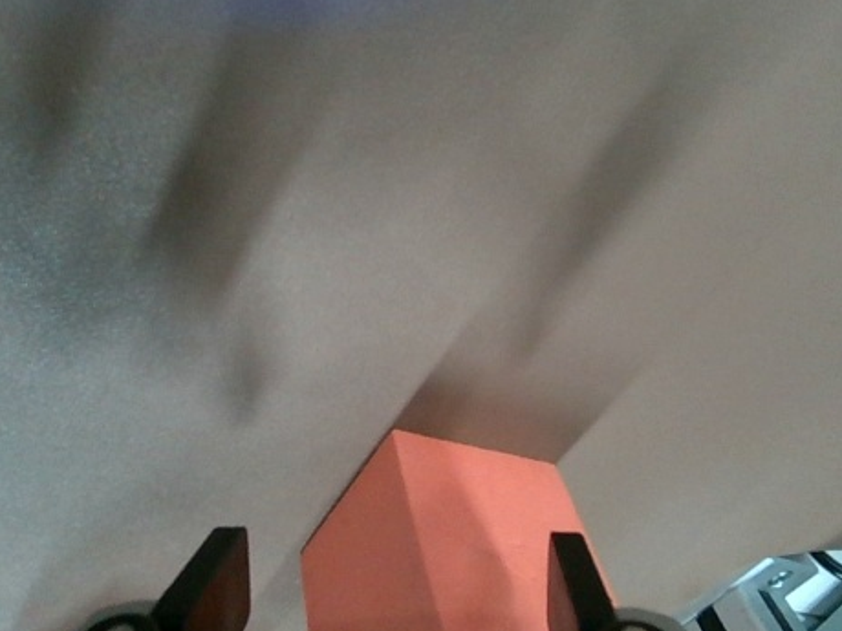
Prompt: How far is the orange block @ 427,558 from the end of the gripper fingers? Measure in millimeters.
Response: 9

